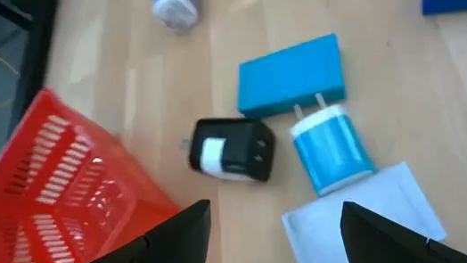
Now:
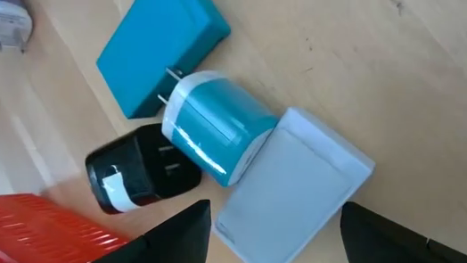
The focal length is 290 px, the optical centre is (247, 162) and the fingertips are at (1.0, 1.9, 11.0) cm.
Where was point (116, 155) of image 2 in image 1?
[226, 129]
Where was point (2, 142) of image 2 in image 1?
[109, 83]
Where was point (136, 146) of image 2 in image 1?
[248, 131]
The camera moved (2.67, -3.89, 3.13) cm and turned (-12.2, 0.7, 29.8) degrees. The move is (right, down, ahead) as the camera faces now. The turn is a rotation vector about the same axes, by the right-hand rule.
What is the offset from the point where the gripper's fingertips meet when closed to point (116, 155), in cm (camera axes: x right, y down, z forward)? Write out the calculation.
In image 1: (226, 129)
Lens distortion: small
Without the rotation = (226, 129) rotated by (12.2, -0.7, -29.8) degrees = (191, 83)
Shift in x = 191 - 116 = 75 px
Pixels from centre = 191 - 247 = -56 px
Depth = (focal length * move right - pixels from centre * move ahead) / shift = (290 * 2.67 - (-56) * 3.13) / 75 = (774.3 - (-175.28)) / 75 = 949.58 / 75 = 12.7 cm
Right of the camera = (x - centre x) * depth / focal length = (116 - 247) * 12.7 / 290 = -5.7 cm
Down from the camera = (y - centre y) * depth / focal length = (155 - 162) * 12.7 / 290 = -0.3 cm
Offset = (right, down, depth) - fingertips = (-5.7, -0.3, 12.7) - (1.0, 1.9, 11.0) = (-6.7, -2.2, 1.7) cm
Between the fingers? no
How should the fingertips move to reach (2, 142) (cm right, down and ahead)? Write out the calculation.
In image 1: (109, 83)
Lens distortion: small
Without the rotation = (109, 83) rotated by (12.2, -0.7, -29.8) degrees = (58, 102)
Shift in x = 58 - 2 = 56 px
Pixels from centre = 58 - 247 = -189 px
Depth = (focal length * move right - pixels from centre * move ahead) / shift = (290 * 2.67 - (-189) * 3.13) / 56 = (774.3 - (-591.57)) / 56 = 1365.87 / 56 = 24.4 cm
Right of the camera: about -21.0 cm
Down from the camera: about -1.8 cm
Offset = (right, down, depth) - fingertips = (-21.0, -1.8, 24.4) - (1.0, 1.9, 11.0) = (-22.0, -3.7, 13.4) cm
Between the fingers? no
